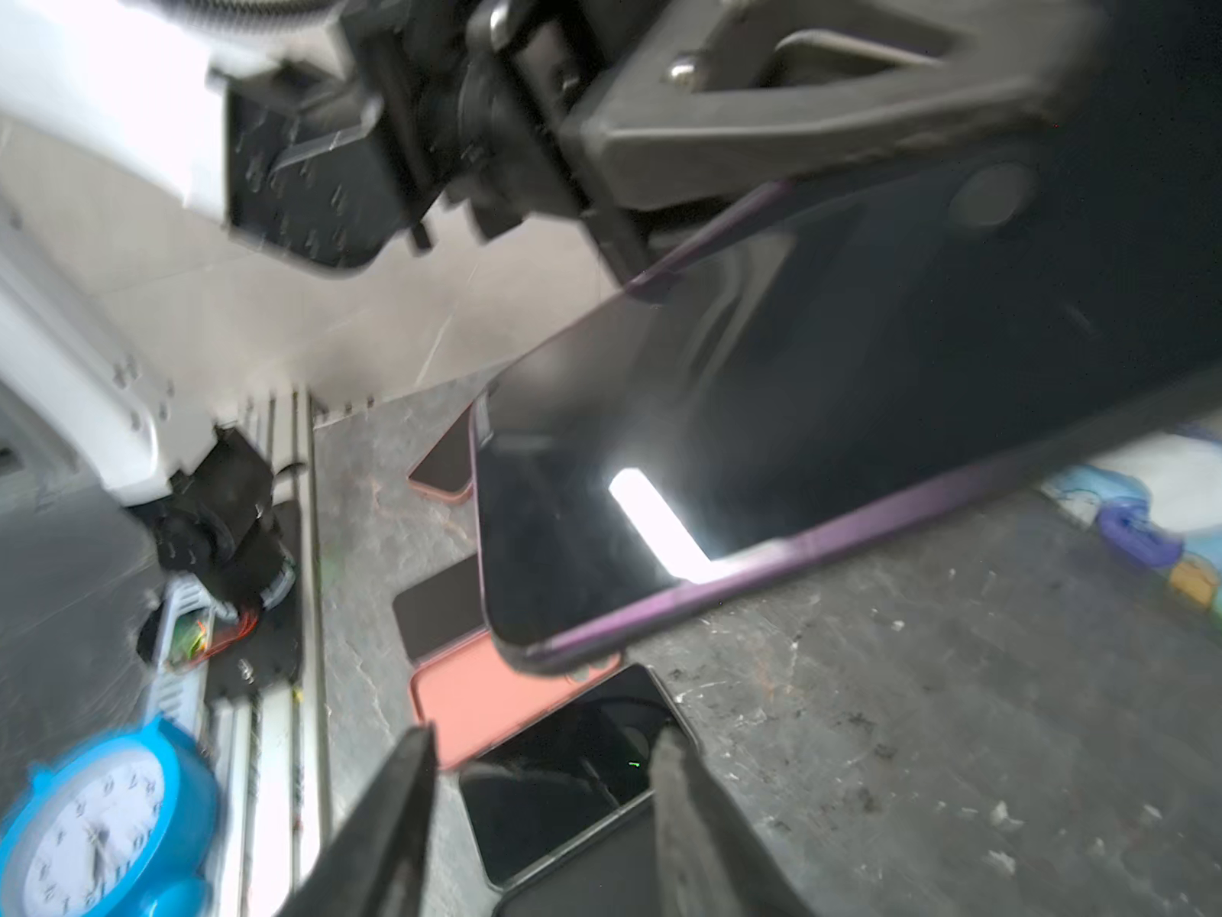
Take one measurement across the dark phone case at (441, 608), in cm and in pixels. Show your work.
Physical span: about 5.9 cm
Edge pixels: (427, 579), (458, 639)
Apparent span = sqrt((458 - 427)^2 + (639 - 579)^2) = 68 px
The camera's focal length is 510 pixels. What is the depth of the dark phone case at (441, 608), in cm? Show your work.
Distance = focal length * physical span / apparent span = 510 * 5.9 / 68 = 44.2 cm
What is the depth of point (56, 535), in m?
0.55
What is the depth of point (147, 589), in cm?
47.7
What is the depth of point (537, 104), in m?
0.13
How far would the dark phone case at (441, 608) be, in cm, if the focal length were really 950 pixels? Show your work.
Distance = focal length * physical span / apparent span = 950 * 5.9 / 68 = 82.4 cm
